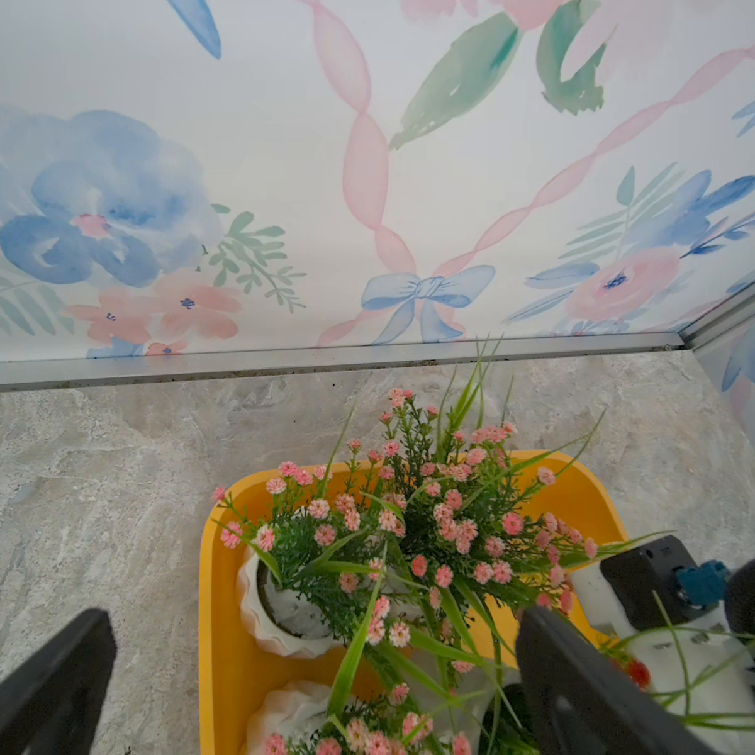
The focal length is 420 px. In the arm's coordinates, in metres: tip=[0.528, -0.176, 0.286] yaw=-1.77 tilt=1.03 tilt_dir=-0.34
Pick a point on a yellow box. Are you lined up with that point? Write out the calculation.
Yellow box: at (244, 672)
Going straight down, the gripper lands at: (237, 647)
Offset right in the image ≈ 0.006 m
Offset up in the image ≈ -0.015 m
Image right, in the arm's axes = (cos(yaw), sin(yaw)) = (cos(-1.77), sin(-1.77)) = (-0.198, -0.980)
Image up, in the arm's axes = (-sin(yaw), cos(yaw)) = (0.980, -0.198)
Move = offset right × image right + offset up × image up = 0.006 × (-0.198, -0.980) + (-0.015) × (0.980, -0.198) = (-0.016, -0.003) m
Goal = tip + move = (0.528, -0.176) + (-0.016, -0.003) = (0.512, -0.179) m
Distance to move = √((-0.016)² + (-0.003)²) = 0.016 m
Lined up (within 0.02 m)? 0.016 < 0.02, so yes
